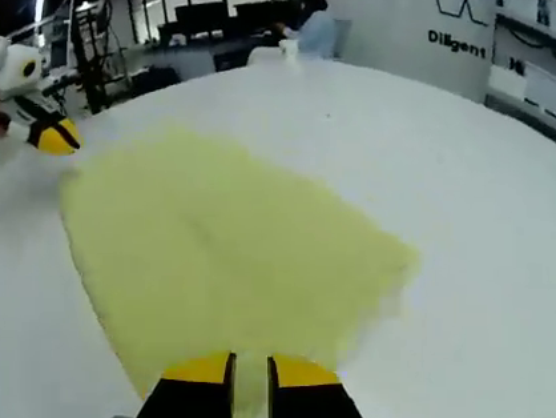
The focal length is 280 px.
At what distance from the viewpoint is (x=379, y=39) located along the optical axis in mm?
2080

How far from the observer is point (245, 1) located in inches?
133.43

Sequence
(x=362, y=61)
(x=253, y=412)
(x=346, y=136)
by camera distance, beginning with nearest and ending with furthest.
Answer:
(x=253, y=412)
(x=346, y=136)
(x=362, y=61)

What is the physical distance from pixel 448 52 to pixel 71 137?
2.609 metres

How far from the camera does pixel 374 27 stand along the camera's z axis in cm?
201.3

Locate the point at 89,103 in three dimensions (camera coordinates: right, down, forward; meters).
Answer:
(-0.639, -0.384, 0.772)

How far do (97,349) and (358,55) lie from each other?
2785mm

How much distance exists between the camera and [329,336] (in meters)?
0.160

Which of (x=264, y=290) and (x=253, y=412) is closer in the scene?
(x=253, y=412)

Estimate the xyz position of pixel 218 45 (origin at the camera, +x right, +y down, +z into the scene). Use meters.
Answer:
(-0.432, -1.307, 1.944)

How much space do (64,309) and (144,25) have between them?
271.95 inches

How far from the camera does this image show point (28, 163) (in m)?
0.405

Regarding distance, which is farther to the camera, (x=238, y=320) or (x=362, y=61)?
(x=362, y=61)

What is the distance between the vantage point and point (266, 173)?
307 millimetres

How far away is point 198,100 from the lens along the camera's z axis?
0.557 m

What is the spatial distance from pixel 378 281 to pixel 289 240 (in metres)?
0.078

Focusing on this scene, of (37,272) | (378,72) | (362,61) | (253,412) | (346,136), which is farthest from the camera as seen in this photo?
(362,61)

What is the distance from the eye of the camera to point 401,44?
6.678 feet

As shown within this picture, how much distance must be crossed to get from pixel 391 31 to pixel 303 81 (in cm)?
210.0

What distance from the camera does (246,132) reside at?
1.319 ft

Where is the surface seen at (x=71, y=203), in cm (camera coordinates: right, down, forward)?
(-25.2, -1.1, 27.9)

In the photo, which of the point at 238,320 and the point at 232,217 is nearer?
the point at 238,320

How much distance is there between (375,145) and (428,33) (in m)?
2.350
